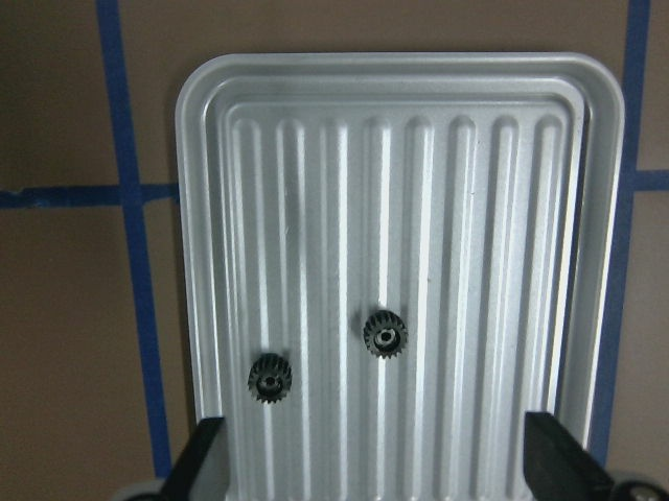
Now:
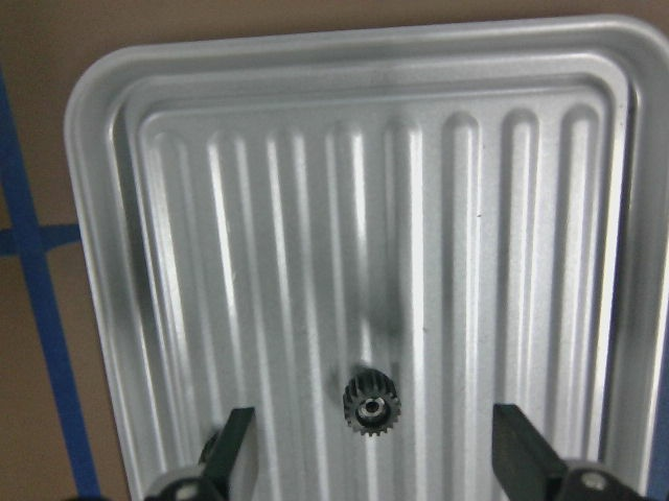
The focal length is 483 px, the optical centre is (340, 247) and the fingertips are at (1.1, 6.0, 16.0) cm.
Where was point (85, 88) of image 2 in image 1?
[193, 82]
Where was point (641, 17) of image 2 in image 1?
[592, 55]
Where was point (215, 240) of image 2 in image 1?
[275, 202]
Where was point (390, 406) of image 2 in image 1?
[399, 335]
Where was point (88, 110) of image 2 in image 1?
[192, 98]
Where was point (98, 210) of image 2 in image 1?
[191, 174]
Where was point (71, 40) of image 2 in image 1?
[177, 48]
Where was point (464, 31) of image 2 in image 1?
[468, 58]
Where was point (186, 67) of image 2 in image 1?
[266, 71]
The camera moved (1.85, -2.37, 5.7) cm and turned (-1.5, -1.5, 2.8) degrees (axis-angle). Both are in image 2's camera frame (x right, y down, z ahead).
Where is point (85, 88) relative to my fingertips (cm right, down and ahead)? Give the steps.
Match in image 1: (193, 82)
Lens distortion: small
Without the rotation = (193, 82) rotated by (1.5, 1.5, -2.8) degrees = (197, 76)
Shift in x = 197 - 85 = 112 px
Pixels from centre = 197 - 340 = -143 px
Depth = (focal length * move right - pixels from centre * move ahead) / shift = (483 * 1.85 - (-143) * 5.7) / 112 = (893.55 - (-815.1)) / 112 = 1708.65 / 112 = 15.3 cm
Right of the camera = (x - centre x) * depth / focal length = (85 - 340) * 15.3 / 483 = -8.1 cm
Down from the camera = (y - centre y) * depth / focal length = (88 - 247) * 15.3 / 483 = -5.0 cm
From the fingertips = (right, down, depth) - fingertips = (-8.1, -5.0, 15.3) - (1.1, 6.0, 16.0) = (-9.2, -11.0, -0.7) cm
Between the fingers? no
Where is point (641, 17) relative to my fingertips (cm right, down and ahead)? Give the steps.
Match in image 1: (592, 55)
Lens distortion: small
Without the rotation = (592, 55) rotated by (1.5, 1.5, -2.8) degrees = (601, 25)
Shift in x = 601 - 641 = -40 px
Pixels from centre = 601 - 340 = 261 px
Depth = (focal length * move right - pixels from centre * move ahead) / shift = (483 * 1.85 - 261 * 5.7) / (-40) = (893.55 - 1487.7) / (-40) = -594.15 / (-40) = 14.9 cm
Right of the camera = (x - centre x) * depth / focal length = (641 - 340) * 14.9 / 483 = 9.3 cm
Down from the camera = (y - centre y) * depth / focal length = (17 - 247) * 14.9 / 483 = -7.1 cm
From the fingertips = (right, down, depth) - fingertips = (9.3, -7.1, 14.9) - (1.1, 6.0, 16.0) = (8.2, -13.1, -1.1) cm
Between the fingers? no
